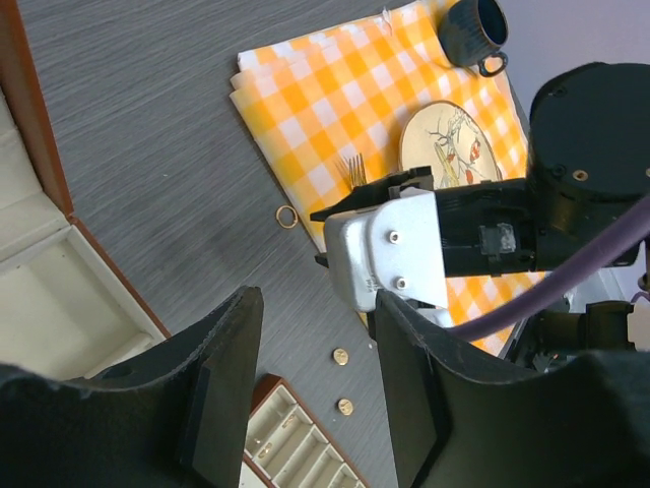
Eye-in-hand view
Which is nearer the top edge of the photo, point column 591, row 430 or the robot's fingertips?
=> The robot's fingertips.
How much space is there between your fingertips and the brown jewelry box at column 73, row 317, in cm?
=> About 19.6 centimeters.
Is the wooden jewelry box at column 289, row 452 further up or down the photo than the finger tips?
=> Down.
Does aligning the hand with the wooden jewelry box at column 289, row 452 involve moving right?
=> No.
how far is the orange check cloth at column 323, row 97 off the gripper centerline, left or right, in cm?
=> Right: 0.3 centimeters.
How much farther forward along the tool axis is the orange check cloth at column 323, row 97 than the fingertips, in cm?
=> About 29.4 centimeters.
